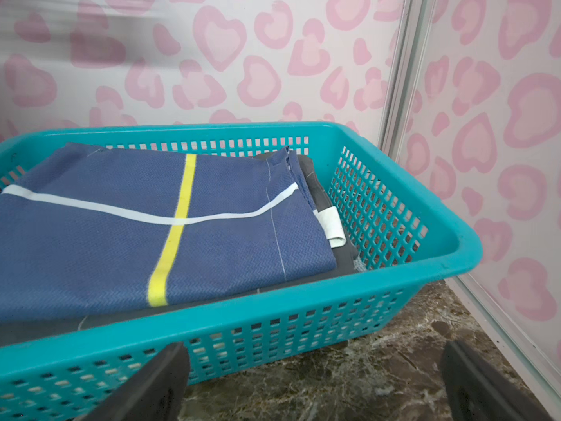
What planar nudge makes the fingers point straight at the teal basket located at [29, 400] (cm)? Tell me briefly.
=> Jog 14.4 centimetres to the left and 5.3 centimetres down.
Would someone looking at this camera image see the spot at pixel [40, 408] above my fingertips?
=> No.
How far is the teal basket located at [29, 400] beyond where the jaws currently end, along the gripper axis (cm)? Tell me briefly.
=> 1.5 centimetres more.
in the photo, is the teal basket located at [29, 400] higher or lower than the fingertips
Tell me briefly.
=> In the photo, the teal basket located at [29, 400] appears lower than the fingertips.
